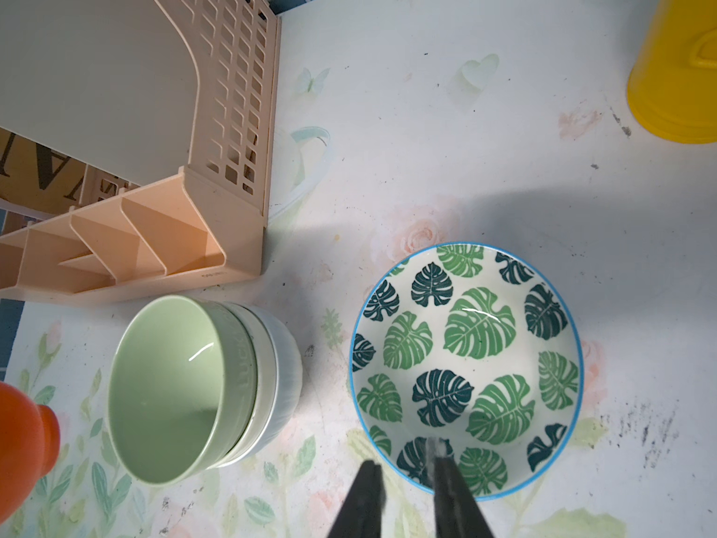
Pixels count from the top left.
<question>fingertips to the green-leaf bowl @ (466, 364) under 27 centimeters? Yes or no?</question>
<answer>yes</answer>
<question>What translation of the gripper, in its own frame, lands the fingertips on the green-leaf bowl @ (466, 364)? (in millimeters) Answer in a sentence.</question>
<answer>In the end effector's own frame, reaching the green-leaf bowl @ (466, 364) takes a move of 44 millimeters to the right, 49 millimeters down and 108 millimeters forward.</answer>
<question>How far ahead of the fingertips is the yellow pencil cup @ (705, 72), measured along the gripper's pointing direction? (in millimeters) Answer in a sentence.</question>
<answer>To be level with the yellow pencil cup @ (705, 72), the gripper must still advance 150 millimeters.</answer>
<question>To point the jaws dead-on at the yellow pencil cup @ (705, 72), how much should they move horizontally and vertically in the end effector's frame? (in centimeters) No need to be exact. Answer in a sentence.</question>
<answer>To center the yellow pencil cup @ (705, 72) on the tool axis, the gripper moves 17 centimeters to the right and 11 centimeters up.</answer>
